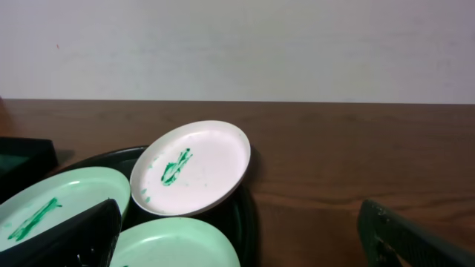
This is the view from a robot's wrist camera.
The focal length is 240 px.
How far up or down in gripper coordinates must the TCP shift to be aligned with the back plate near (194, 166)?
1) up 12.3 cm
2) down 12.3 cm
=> 2) down 12.3 cm
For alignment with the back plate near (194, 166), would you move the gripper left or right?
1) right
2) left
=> 2) left
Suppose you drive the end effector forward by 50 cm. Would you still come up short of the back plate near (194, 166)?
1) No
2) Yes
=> 1) No
